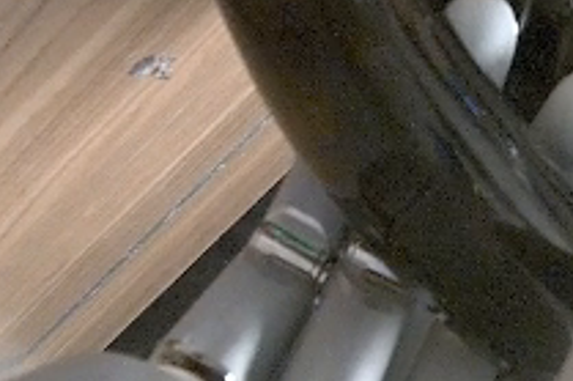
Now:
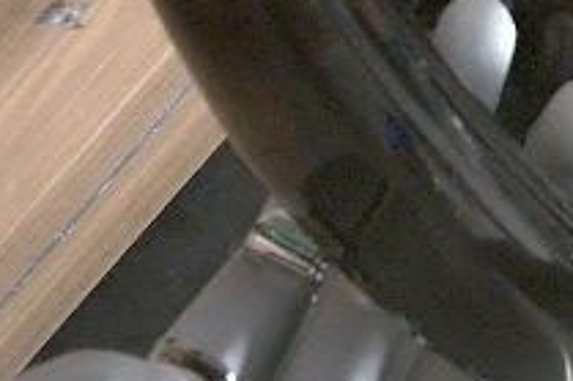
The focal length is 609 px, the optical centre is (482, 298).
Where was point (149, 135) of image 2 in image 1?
[216, 169]
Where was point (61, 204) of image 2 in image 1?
[131, 227]
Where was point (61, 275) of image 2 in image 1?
[124, 290]
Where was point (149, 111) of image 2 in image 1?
[218, 149]
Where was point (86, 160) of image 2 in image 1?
[158, 189]
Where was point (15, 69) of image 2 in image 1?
[105, 112]
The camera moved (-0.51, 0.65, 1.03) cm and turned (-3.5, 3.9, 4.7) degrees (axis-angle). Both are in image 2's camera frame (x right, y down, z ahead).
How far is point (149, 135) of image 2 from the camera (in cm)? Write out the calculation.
In image 1: (216, 169)
Lens distortion: small, but non-square pixels can throw off triangulation
Estimated depth ≈ 45.0 cm
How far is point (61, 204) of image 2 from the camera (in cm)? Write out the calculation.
In image 1: (131, 227)
Lens distortion: small, but non-square pixels can throw off triangulation
Estimated depth ≈ 40.5 cm
